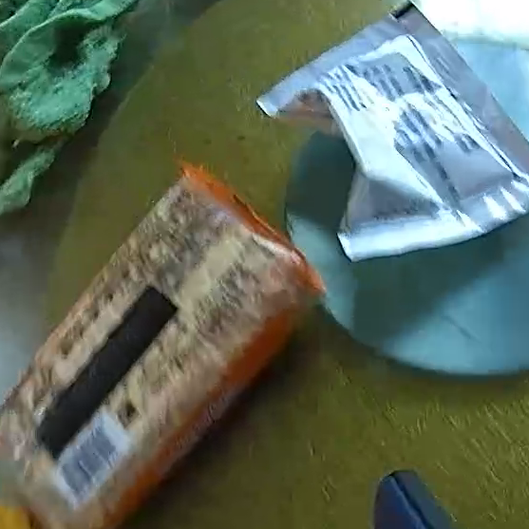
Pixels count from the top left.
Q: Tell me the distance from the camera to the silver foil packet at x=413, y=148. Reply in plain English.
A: I'd estimate 0.154 meters.
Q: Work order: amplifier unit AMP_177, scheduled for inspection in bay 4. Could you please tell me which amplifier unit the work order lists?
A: The work order lists amplifier unit AMP_177.
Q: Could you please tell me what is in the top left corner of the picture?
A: A crumpled green cloth
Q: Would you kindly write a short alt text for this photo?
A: A blurry overhead view of two packets and a crumpled cloth around a round, flat blue-green object on a yellowish-green surface.
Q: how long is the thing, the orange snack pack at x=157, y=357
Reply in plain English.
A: I'd say 0.112 meters.
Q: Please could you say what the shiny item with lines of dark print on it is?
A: It is a silver foil packet.
